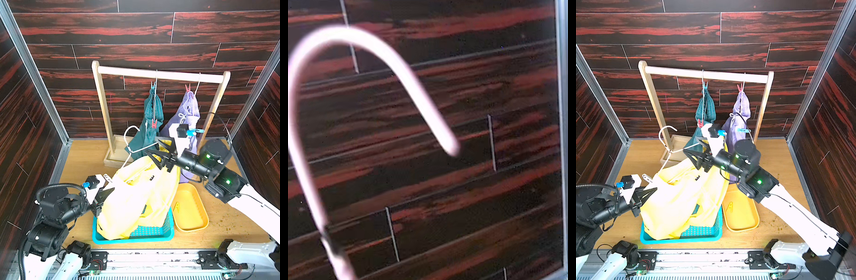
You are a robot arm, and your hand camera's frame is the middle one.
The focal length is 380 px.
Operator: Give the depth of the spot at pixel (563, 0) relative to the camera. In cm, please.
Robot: 73.5 centimetres
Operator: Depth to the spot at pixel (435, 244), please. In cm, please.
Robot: 77.0 centimetres
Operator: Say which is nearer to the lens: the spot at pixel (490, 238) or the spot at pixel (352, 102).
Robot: the spot at pixel (352, 102)
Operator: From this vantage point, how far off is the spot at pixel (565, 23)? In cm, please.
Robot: 74.4 centimetres
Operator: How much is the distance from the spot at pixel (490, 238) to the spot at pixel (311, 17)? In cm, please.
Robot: 51.4 centimetres
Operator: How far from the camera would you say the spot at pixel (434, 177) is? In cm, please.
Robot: 73.9 centimetres
